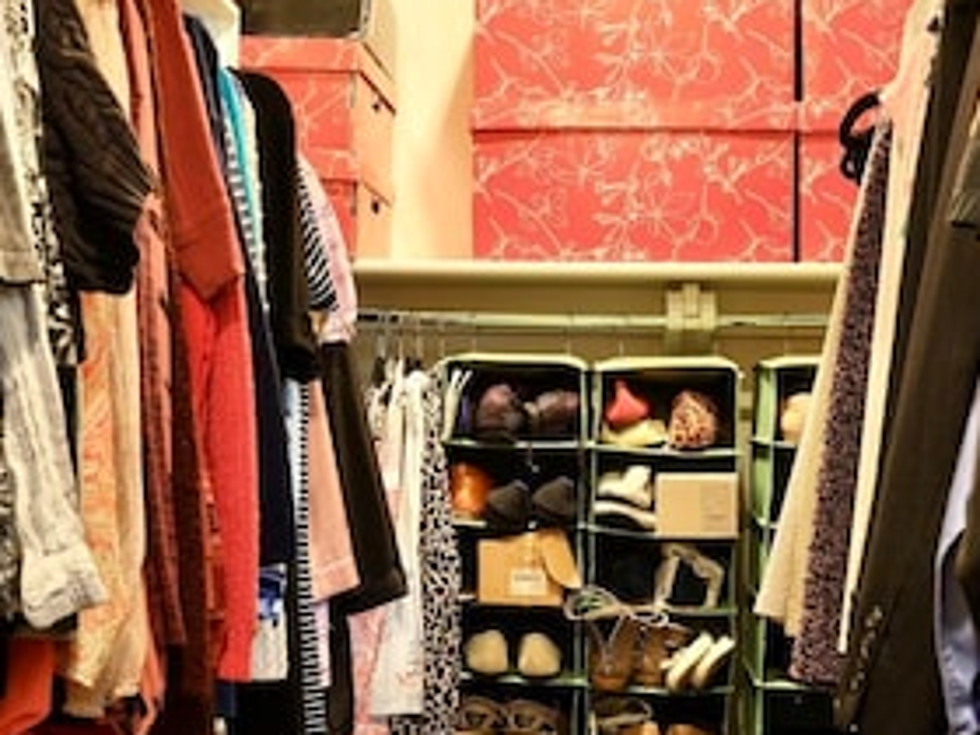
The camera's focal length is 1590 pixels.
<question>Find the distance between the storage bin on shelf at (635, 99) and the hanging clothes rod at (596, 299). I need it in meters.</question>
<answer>Around 0.34 m</answer>
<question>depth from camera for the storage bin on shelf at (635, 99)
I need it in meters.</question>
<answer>Around 2.42 m</answer>
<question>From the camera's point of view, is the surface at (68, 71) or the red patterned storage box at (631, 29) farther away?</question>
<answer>The red patterned storage box at (631, 29)</answer>
